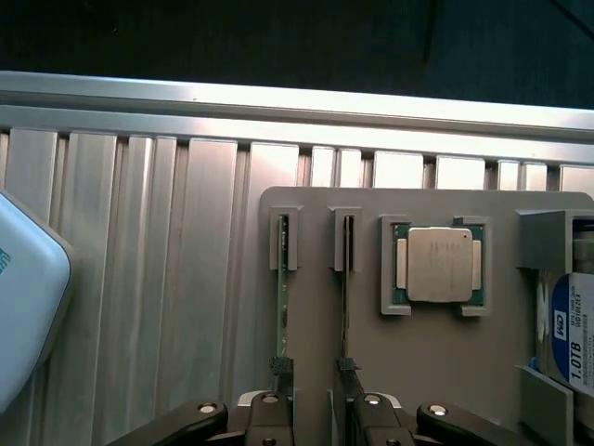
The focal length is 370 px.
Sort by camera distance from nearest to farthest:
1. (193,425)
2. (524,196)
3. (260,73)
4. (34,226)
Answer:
(193,425), (34,226), (524,196), (260,73)

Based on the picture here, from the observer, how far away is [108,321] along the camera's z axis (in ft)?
0.770

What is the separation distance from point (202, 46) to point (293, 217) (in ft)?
3.554

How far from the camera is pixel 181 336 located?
0.233m

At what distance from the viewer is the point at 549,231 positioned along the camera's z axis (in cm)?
19.7

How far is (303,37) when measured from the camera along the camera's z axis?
43.52 inches

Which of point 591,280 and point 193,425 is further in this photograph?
point 591,280

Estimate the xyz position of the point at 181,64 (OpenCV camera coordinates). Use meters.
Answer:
(-0.347, -0.491, 1.096)

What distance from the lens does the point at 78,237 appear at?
0.774 feet

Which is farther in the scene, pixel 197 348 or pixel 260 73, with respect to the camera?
pixel 260 73

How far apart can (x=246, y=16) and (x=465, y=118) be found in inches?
42.41

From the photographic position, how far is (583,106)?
110.7cm

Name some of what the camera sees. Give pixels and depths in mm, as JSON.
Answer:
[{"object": "grey plastic holder", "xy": [418, 357], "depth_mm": 222}, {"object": "square silver processor", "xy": [440, 266], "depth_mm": 210}]

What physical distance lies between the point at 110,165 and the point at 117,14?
1.143 meters

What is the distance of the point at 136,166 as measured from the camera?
0.782 feet

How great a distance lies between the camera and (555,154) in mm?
234

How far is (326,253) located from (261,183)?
0.061 meters

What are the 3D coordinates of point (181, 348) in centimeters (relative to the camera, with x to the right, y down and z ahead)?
(-7.3, 7.8, 23.3)
